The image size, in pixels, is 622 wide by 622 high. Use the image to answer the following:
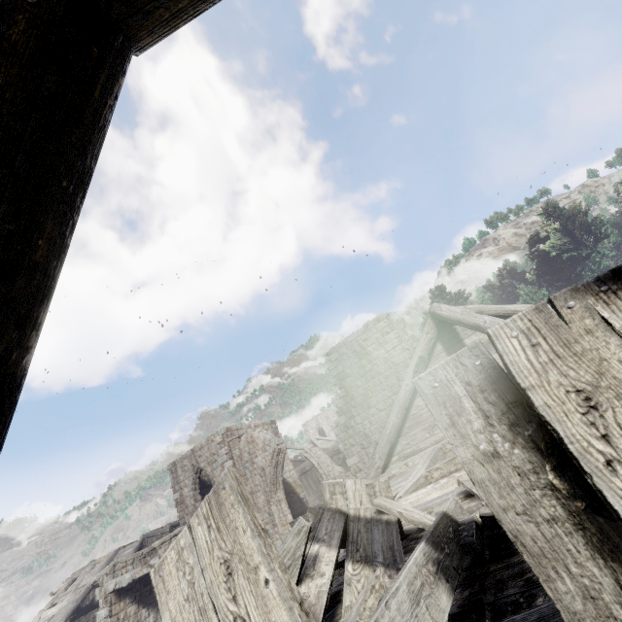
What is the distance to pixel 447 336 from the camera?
8898 millimetres

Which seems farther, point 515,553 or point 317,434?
point 317,434

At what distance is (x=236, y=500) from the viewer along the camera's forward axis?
1.12 m

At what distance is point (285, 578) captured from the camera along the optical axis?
3.12ft

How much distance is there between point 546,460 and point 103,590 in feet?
72.7

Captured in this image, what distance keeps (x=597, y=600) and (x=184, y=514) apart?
2582 centimetres

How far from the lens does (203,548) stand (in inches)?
44.2

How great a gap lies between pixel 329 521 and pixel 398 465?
23.7 ft

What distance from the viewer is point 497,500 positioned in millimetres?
866

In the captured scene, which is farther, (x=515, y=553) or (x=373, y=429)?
(x=373, y=429)

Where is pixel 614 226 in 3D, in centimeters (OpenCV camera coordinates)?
(5057, -1400, 5178)

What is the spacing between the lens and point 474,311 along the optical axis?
8.47m

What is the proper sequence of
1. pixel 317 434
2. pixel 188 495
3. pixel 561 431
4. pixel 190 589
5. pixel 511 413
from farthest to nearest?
pixel 317 434 → pixel 188 495 → pixel 190 589 → pixel 511 413 → pixel 561 431

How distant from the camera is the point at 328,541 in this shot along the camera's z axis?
2.34 metres

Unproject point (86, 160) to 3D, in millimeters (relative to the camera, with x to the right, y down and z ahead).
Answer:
(-895, -597, 1237)

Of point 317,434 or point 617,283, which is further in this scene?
point 317,434

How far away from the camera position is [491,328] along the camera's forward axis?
875 mm

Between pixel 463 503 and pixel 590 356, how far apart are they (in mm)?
2727

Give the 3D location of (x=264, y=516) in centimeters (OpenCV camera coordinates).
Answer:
(-274, 1222, 1848)

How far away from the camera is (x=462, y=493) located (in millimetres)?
3070

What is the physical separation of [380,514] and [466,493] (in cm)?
95

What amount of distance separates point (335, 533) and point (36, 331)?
2437 mm

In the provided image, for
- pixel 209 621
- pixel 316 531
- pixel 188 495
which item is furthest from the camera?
pixel 188 495
